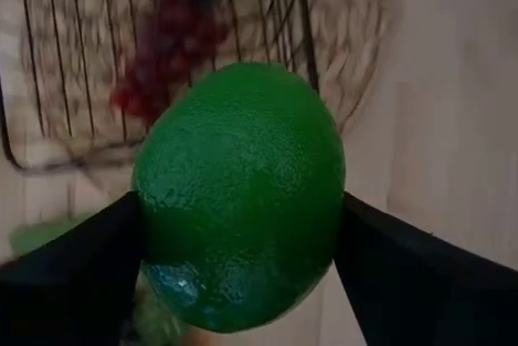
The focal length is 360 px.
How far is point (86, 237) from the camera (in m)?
0.07
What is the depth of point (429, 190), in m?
0.31
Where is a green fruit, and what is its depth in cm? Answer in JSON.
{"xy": [239, 179], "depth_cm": 8.4}
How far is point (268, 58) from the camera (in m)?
0.33
